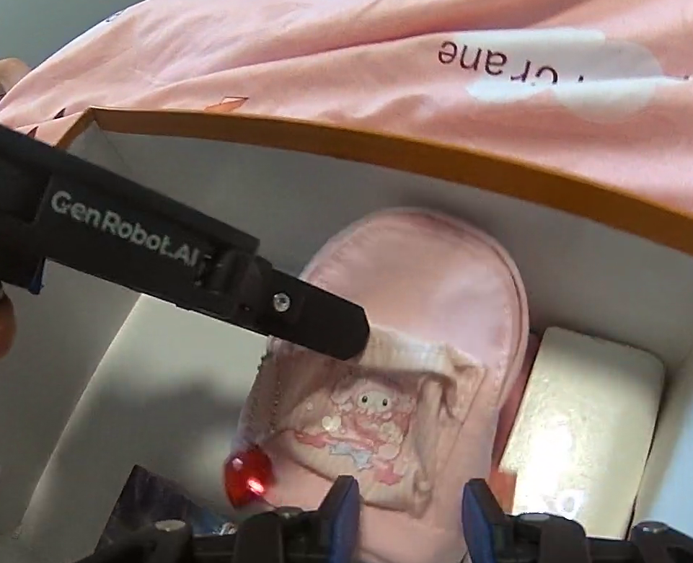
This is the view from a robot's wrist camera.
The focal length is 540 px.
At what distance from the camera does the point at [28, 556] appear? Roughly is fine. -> 22 cm from the camera.
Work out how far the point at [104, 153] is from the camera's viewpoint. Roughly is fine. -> Roughly 25 cm.
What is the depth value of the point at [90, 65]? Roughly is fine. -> Estimated at 45 cm.
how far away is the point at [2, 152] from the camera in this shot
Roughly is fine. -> 11 cm from the camera.
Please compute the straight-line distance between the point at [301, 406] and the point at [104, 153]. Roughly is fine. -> Straight line: 17 cm.
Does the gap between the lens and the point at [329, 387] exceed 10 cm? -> yes
